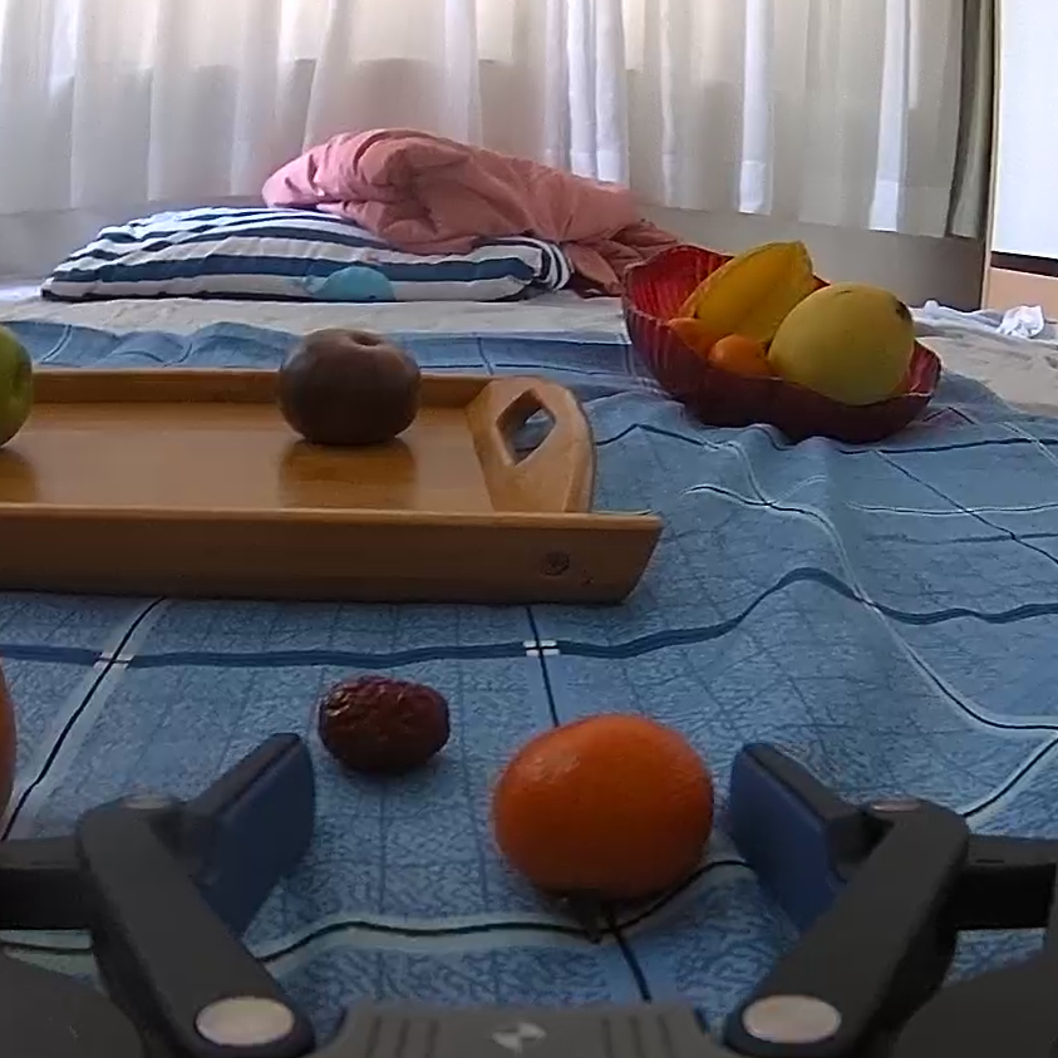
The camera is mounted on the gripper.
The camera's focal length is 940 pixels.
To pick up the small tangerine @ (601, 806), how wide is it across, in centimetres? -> Probably around 3.4 cm.
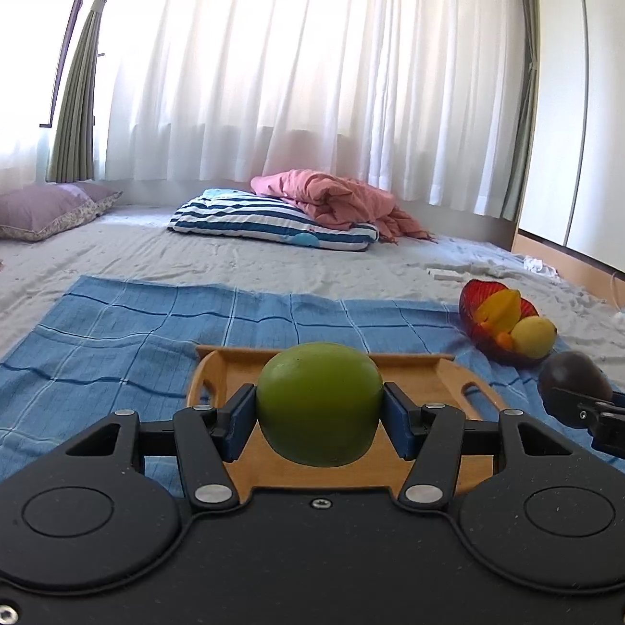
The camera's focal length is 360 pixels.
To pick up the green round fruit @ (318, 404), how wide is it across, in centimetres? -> Probably around 4.8 cm.
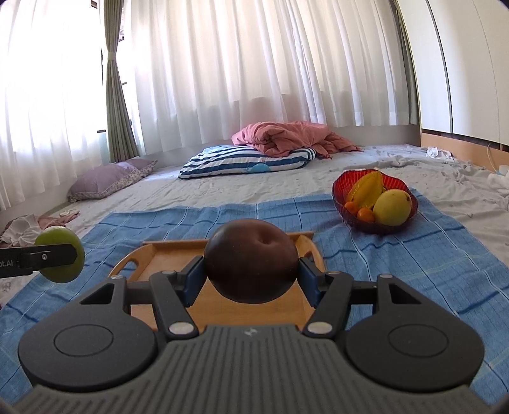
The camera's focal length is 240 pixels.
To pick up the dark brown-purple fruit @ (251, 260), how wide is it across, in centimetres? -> Probably around 5.1 cm.
